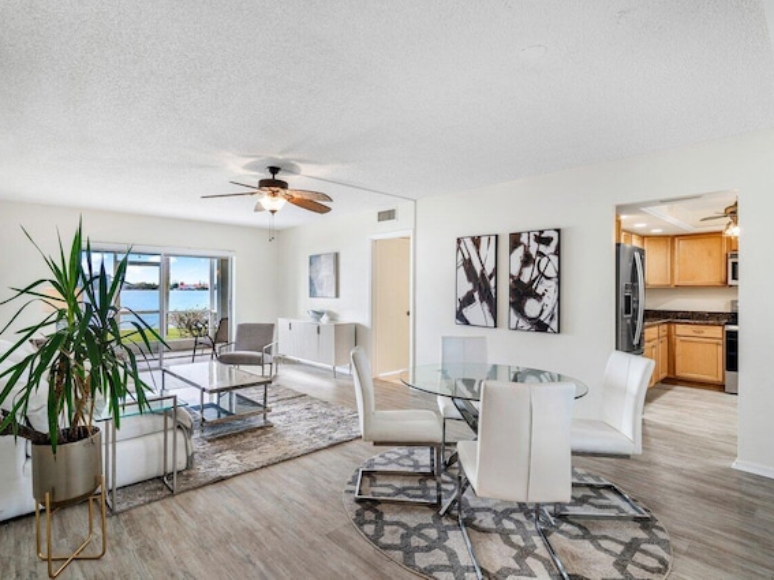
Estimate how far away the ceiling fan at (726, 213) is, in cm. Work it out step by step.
Edges: (701, 221), (737, 201)
Real size ≈ 37.5 cm
Apparent size = √((737 − 701)² + (221 − 201)²) = 41 px
Focal length ≈ 430 px
Depth = focal length × real size ÷ apparent size = 430 × 37.5 ÷ 41 = 393.3 cm
